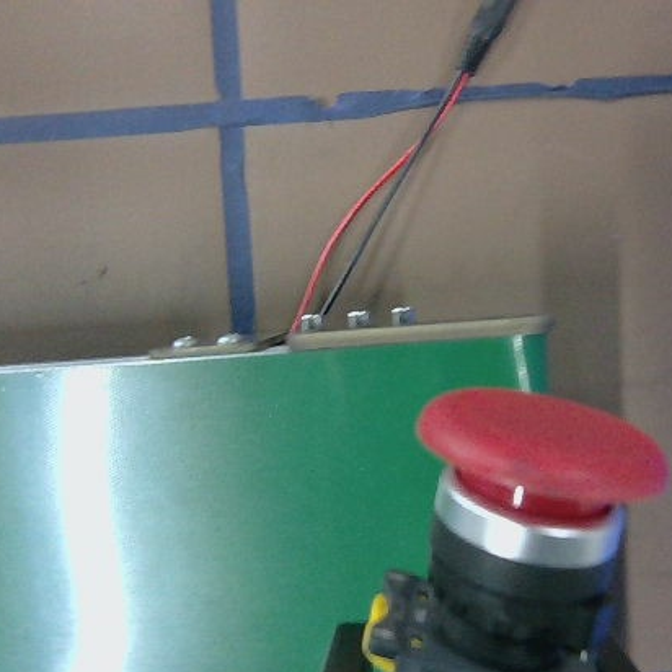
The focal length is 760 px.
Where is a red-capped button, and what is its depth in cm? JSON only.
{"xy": [557, 460], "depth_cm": 12.1}
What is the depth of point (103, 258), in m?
0.304
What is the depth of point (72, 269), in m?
0.305
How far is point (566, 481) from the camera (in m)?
0.119
